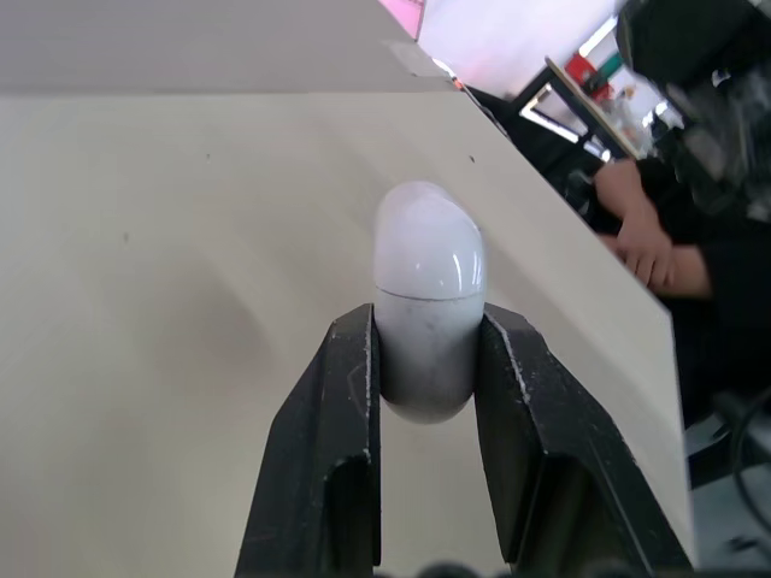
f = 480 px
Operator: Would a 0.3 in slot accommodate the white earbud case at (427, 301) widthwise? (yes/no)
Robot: no
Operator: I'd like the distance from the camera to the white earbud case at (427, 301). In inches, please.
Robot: 3 in
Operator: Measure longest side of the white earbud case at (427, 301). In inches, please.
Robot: 2 in
